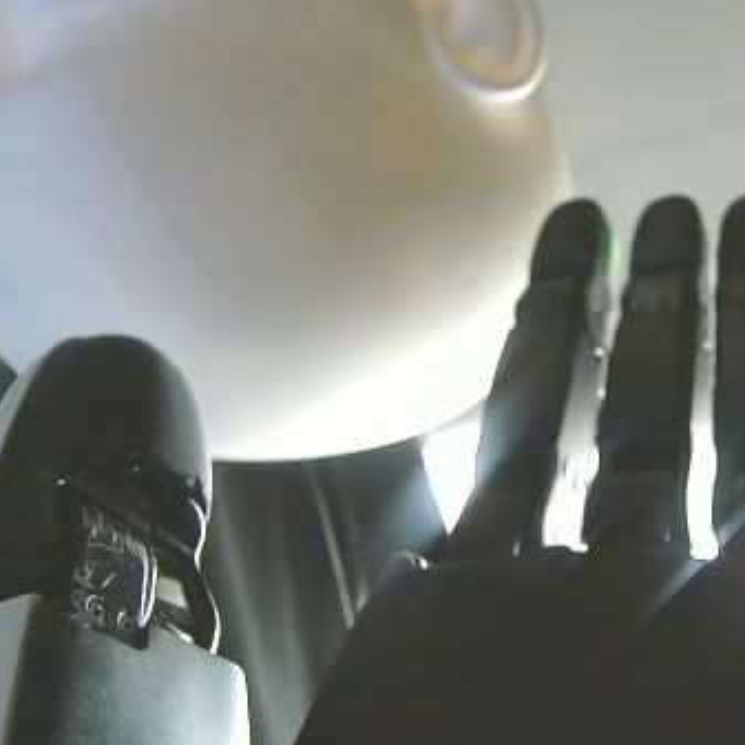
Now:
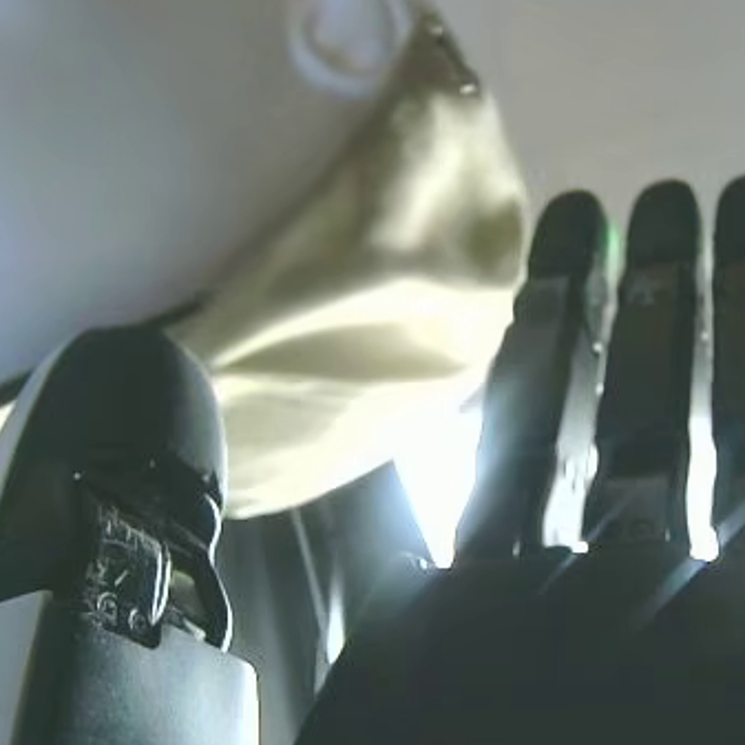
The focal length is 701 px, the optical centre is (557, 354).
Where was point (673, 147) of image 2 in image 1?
[730, 156]
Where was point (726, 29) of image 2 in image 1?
out of view
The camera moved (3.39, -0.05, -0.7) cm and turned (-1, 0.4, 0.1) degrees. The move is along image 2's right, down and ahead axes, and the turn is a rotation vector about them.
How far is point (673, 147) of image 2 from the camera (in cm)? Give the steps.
In image 1: (730, 156)
Lens distortion: small
Corrected for the turn = (730, 156) rotated by (1, -0.4, -0.1) degrees = (725, 143)
Shift in x = 725 − 673 = 52 px
Pixels from centre = 725 − 557 = 168 px
Depth = (focal length × move right − pixels from centre × move ahead) / shift = (701 × 3.39 − 168 × (-0.7)) / 52 = (2376.39 − (-117.6)) / 52 = 2493.99 / 52 = 48.0 cm
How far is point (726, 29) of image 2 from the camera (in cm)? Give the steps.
In image 1: out of view, so can't triangulate
Estimated depth ≈ 43.6 cm
